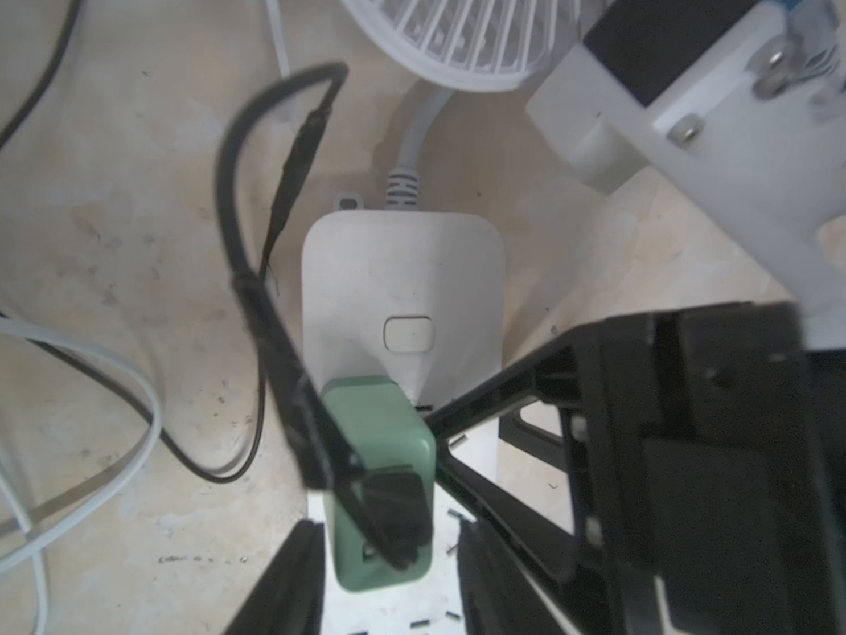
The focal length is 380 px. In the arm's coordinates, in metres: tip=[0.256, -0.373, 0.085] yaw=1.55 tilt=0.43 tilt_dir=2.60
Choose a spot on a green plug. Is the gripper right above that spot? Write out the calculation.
Green plug: pixel (378, 454)
Going straight down, the gripper lands at: (372, 515)
Gap right in the picture: about 0.001 m
Gap up in the picture: about 0.018 m
Picture right, in the arm's axes = (cos(yaw), sin(yaw)) = (cos(1.55), sin(1.55)) = (0.021, 1.000)
Picture up, in the arm's axes = (-sin(yaw), cos(yaw)) = (-1.000, 0.021)
Move = gap right * picture right + gap up * picture up = 0.001 * (0.021, 1.000) + 0.018 * (-1.000, 0.021) = (-0.018, 0.001) m
Goal = tip + move = (0.256, -0.373) + (-0.018, 0.001) = (0.238, -0.372) m
Distance to move = sqrt((-0.018)^2 + 0.001^2) = 0.018 m
Lined up (within 0.02 m)? 0.018 < 0.02, so yes
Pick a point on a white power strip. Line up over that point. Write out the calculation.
White power strip: pixel (404, 270)
Going straight down, the gripper lands at: (372, 515)
Gap right in the picture: about 0.018 m
Gap up in the picture: about 0.055 m
Picture right, in the arm's axes = (cos(yaw), sin(yaw)) = (cos(1.55), sin(1.55)) = (0.021, 1.000)
Picture up, in the arm's axes = (-sin(yaw), cos(yaw)) = (-1.000, 0.021)
Move = gap right * picture right + gap up * picture up = 0.018 * (0.021, 1.000) + 0.055 * (-1.000, 0.021) = (-0.055, 0.019) m
Goal = tip + move = (0.256, -0.373) + (-0.055, 0.019) = (0.201, -0.354) m
Distance to move = sqrt((-0.055)^2 + 0.019^2) = 0.058 m
Lined up already (within 0.02 m)? 0.058 >= 0.02, so no
